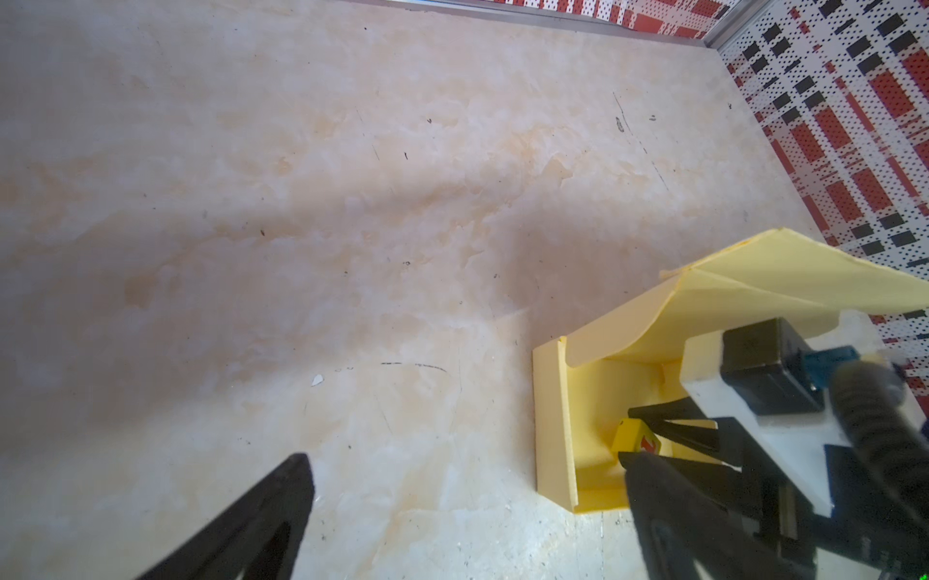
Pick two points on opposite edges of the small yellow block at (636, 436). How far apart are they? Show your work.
Actual span ≈ 3.2 cm
Edges: (614, 436), (656, 436)
Span in pixels = 656 - 614 = 42 px
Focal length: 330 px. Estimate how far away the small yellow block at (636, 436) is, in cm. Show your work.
Depth = focal length · actual span / span in pixels = 330 · 3.2 / 42 = 25.1 cm
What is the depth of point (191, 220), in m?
0.213
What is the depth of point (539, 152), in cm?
35.3
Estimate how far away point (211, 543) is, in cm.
6.2
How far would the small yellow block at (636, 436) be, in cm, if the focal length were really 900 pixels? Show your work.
Depth = focal length · actual span / span in pixels = 900 · 3.2 / 42 = 68.6 cm
